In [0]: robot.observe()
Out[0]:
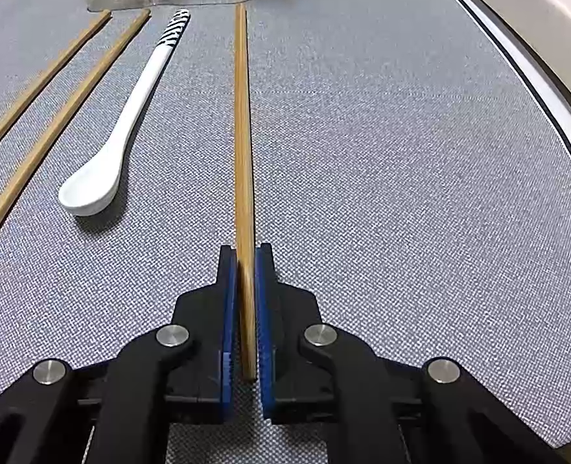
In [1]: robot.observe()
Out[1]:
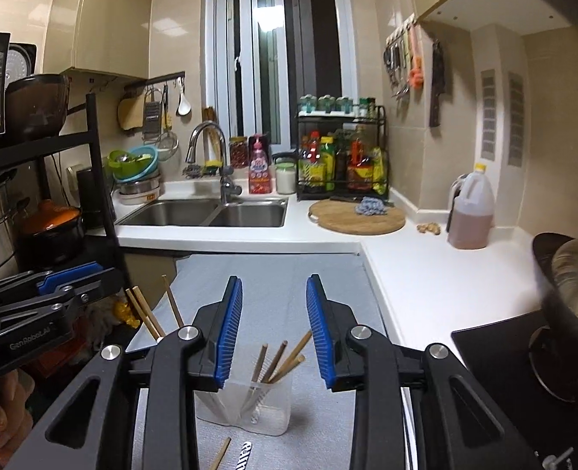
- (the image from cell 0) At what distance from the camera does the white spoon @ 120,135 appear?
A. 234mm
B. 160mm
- B.
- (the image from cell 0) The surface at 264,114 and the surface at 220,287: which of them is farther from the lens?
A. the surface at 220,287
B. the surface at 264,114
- B.
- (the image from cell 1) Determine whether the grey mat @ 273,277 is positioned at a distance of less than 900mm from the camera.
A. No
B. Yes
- B.
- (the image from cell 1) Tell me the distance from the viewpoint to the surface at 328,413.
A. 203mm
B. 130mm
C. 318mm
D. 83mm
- C.
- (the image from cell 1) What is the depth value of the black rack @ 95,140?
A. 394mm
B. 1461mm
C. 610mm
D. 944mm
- C.
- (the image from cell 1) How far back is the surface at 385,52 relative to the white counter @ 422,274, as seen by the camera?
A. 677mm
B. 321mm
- B.
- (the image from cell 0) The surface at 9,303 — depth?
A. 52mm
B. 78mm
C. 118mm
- C.
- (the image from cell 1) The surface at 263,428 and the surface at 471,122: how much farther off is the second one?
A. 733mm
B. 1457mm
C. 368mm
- C.
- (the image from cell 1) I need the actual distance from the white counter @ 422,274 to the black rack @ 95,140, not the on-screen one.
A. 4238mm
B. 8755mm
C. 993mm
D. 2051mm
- C.
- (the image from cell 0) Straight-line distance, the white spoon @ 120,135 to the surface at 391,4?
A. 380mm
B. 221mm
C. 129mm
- B.
